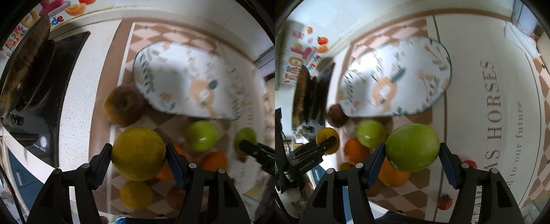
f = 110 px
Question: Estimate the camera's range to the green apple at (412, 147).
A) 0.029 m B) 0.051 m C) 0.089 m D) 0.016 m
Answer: C) 0.089 m

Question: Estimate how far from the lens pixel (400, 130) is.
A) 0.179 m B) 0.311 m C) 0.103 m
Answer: C) 0.103 m

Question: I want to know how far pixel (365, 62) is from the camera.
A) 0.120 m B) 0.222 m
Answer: B) 0.222 m

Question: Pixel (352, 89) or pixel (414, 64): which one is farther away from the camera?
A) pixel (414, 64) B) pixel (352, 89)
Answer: B) pixel (352, 89)

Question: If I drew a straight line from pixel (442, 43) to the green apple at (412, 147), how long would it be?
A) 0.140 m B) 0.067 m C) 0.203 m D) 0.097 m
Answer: C) 0.203 m

